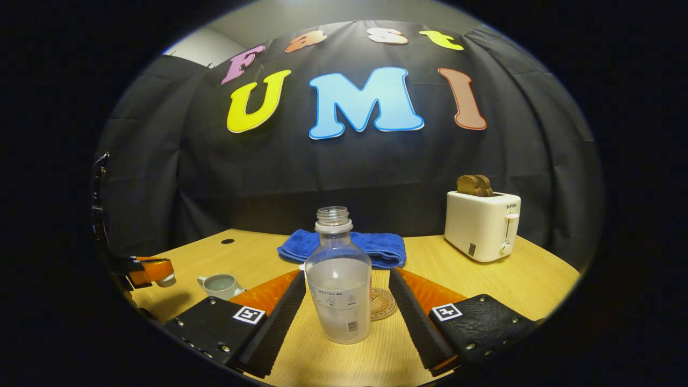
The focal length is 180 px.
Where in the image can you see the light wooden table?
(516, 280)

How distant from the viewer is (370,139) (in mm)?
460

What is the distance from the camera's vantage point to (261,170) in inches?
21.10

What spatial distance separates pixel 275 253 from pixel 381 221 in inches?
12.82

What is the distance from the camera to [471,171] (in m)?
0.420

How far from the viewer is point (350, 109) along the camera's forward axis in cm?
45.7

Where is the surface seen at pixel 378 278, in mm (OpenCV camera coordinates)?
(62, 176, 291)

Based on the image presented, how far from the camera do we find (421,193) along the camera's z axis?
0.462 m

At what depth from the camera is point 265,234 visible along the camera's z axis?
0.596 meters

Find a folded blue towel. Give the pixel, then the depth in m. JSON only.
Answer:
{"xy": [380, 247], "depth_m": 0.365}

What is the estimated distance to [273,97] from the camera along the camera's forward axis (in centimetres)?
47.7

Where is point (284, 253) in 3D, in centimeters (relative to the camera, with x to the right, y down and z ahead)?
(-14.8, 15.3, 37.5)

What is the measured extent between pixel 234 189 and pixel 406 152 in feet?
2.069

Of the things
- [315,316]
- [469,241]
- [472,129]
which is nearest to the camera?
[315,316]

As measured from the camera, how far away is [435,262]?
317mm

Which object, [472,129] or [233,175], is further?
[233,175]

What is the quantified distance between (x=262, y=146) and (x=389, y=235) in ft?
1.721

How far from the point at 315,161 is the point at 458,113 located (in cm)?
49.9

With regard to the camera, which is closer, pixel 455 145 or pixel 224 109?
pixel 455 145

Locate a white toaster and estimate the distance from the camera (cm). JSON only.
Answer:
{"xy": [482, 225], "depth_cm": 25.6}
